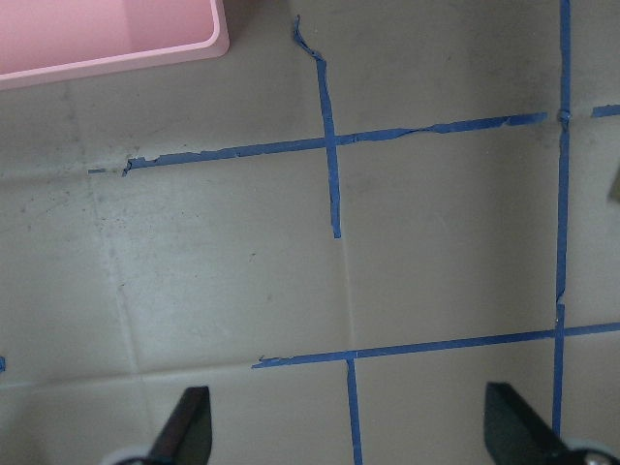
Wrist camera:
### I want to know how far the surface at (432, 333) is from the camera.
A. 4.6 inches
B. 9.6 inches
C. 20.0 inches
C.

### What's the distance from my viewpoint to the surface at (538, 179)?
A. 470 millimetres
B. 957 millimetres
A.

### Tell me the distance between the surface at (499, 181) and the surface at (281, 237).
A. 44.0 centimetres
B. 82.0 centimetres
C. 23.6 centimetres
C.

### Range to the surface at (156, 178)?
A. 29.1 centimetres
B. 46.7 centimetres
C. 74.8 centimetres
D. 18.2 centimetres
B.

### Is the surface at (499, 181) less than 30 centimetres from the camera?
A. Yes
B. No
B.

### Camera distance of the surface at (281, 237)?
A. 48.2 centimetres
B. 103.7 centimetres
A.

